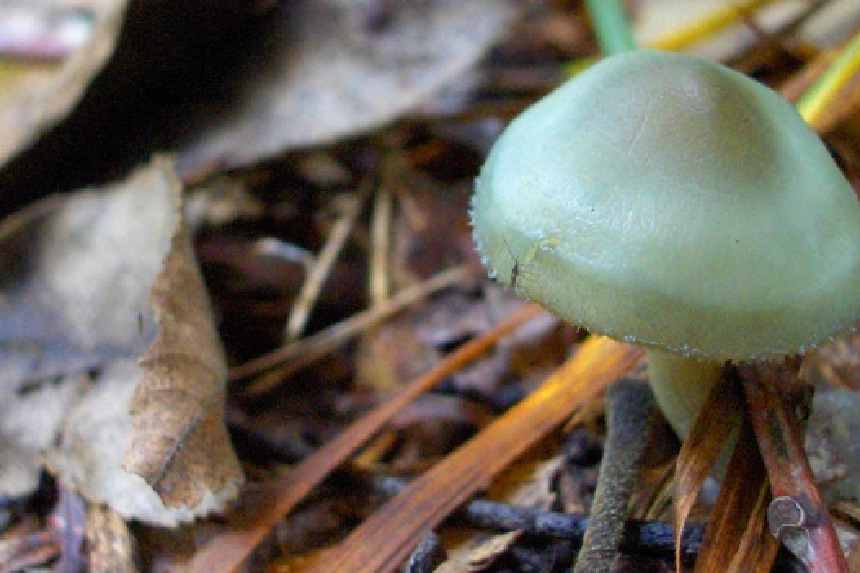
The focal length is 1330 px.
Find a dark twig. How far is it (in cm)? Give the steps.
Position in the image: (563, 524)
Edge pixels: (371, 482), (700, 544)
Size in the image = √((700 − 371)² + (544 − 482)²) = 335 px
Physical size ≈ 2.7 cm
Depth = focal length × physical size ÷ size in the image = 1330 × 2.7 ÷ 335 = 10.7 cm
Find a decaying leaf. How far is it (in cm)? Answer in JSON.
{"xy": [75, 350], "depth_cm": 12.8}
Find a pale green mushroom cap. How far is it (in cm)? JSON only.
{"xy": [678, 211], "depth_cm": 9.6}
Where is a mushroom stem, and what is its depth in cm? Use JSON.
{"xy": [681, 386], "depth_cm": 11.1}
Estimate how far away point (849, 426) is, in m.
0.111
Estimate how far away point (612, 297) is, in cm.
9.5
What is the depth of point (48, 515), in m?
0.118
